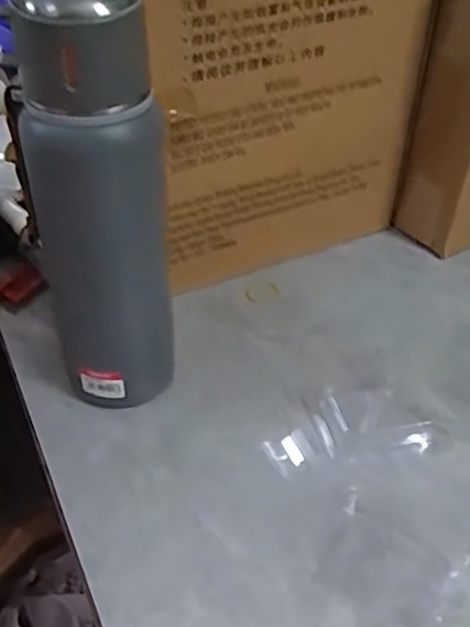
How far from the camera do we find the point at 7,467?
26.36 inches

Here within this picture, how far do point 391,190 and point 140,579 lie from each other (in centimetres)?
43.6

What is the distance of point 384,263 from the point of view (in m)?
0.619

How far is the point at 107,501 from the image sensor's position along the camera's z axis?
0.421m

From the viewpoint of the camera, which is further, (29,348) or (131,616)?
(29,348)

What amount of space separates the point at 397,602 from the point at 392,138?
0.401 meters

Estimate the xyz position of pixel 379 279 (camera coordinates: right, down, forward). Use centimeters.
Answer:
(12.8, -3.0, 59.3)

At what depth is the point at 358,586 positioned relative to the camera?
0.381 meters

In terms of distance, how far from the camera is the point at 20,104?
0.361 m

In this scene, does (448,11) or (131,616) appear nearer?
(131,616)

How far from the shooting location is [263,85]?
510 mm

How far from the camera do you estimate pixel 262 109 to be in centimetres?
52.0

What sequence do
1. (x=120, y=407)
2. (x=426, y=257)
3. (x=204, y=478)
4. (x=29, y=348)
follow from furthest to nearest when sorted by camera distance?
(x=426, y=257), (x=29, y=348), (x=120, y=407), (x=204, y=478)

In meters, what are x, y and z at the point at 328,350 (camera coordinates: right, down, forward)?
(0.074, 0.030, 0.522)

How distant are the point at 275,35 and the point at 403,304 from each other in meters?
0.234

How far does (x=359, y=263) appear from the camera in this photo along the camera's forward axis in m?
0.616

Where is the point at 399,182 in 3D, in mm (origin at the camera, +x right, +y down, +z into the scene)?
(157, -125, 648)

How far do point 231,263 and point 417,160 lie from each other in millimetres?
200

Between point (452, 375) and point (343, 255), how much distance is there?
173 mm

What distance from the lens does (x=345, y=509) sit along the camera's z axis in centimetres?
42.1

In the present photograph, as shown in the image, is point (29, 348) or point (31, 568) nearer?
point (29, 348)

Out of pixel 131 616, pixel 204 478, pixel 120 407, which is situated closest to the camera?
pixel 131 616

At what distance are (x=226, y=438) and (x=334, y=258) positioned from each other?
0.788 feet
